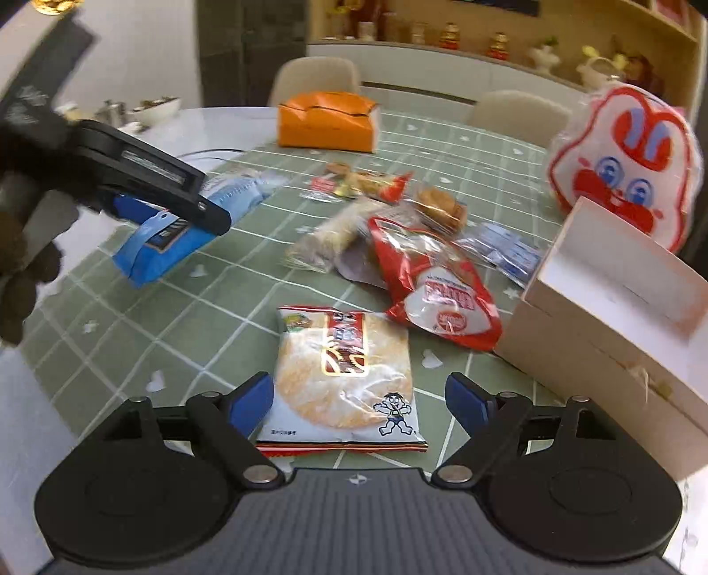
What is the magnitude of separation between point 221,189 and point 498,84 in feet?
4.078

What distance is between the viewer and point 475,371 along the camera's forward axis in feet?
0.664

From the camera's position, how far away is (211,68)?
4.794 feet

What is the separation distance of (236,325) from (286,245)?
0.099 meters

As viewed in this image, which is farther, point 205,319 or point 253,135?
point 253,135

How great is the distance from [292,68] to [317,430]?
4.733 feet

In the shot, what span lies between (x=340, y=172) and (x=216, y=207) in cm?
24.8

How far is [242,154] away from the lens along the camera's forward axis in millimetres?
464

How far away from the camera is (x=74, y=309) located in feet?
0.720

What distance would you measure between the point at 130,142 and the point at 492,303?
0.870 ft

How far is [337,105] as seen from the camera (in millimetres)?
443

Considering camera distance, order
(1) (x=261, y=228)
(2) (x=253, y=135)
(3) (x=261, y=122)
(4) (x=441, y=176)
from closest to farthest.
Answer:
(1) (x=261, y=228), (4) (x=441, y=176), (2) (x=253, y=135), (3) (x=261, y=122)

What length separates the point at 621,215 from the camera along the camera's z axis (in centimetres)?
29.6

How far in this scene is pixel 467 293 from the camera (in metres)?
0.232

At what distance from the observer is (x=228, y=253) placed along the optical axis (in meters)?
0.279

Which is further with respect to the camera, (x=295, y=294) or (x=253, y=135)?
(x=253, y=135)

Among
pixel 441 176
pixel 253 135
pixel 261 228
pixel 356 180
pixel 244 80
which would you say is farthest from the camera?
pixel 244 80

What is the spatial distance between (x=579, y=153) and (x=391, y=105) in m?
1.131

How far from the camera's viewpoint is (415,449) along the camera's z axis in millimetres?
163

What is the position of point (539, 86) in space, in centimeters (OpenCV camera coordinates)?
(68.1, -80.1, 90.8)

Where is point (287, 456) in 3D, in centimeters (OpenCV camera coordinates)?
(-3.8, 8.4, 15.9)

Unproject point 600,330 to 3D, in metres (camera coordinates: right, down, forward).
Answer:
(0.135, 0.018, 0.148)

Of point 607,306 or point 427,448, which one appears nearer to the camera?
point 427,448
